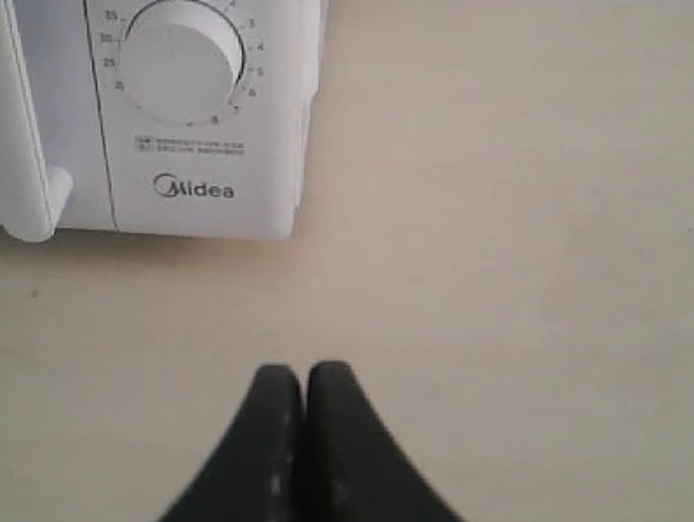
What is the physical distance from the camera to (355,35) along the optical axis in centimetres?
60.1

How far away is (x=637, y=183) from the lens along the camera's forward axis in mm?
471

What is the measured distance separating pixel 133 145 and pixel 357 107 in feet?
0.66

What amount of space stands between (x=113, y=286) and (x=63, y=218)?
0.125ft

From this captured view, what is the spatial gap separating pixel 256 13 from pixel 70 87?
8.4 cm

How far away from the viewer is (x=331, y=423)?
0.10 meters

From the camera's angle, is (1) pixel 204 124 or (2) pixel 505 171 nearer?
(1) pixel 204 124

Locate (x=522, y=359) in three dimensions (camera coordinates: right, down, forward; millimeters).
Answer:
(72, 40, 364)

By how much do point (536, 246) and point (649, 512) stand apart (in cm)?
14.6

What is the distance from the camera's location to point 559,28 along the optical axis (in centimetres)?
62.3

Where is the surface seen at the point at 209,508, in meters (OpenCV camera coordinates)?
(-0.013, 0.023, 0.082)

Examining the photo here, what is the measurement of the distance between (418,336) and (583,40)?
0.33 m

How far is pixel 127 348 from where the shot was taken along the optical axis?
0.35 m

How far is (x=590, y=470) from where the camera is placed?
324 millimetres

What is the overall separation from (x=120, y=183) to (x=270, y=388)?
27.8 centimetres

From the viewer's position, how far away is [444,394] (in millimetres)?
347

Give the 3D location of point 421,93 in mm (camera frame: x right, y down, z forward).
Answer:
(47, -106, 539)

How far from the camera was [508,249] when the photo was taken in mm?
421

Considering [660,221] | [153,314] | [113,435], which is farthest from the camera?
[660,221]

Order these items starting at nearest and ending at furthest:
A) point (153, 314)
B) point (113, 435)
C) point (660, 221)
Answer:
point (113, 435) < point (153, 314) < point (660, 221)

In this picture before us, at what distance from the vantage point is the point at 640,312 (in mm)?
391

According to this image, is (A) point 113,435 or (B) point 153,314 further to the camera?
(B) point 153,314

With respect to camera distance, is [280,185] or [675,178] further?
[675,178]
